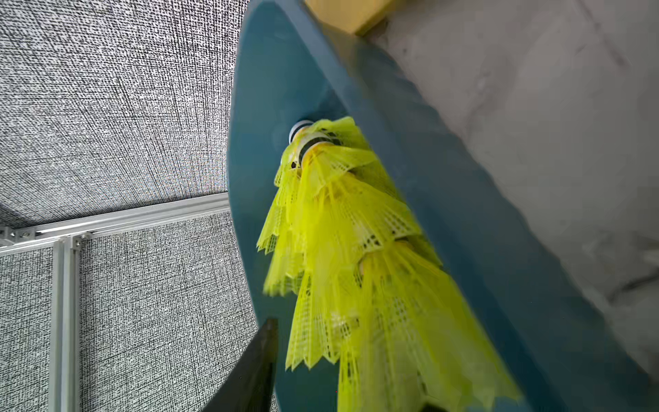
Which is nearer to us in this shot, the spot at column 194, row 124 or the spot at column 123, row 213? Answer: spot at column 194, row 124
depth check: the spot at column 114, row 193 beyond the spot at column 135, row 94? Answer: Yes
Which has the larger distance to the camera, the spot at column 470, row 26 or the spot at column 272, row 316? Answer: spot at column 272, row 316
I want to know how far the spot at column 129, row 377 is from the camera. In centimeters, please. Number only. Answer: 48.6
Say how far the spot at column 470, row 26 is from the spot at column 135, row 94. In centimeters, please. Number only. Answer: 47.4
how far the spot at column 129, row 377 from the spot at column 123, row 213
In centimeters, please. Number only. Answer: 35.3
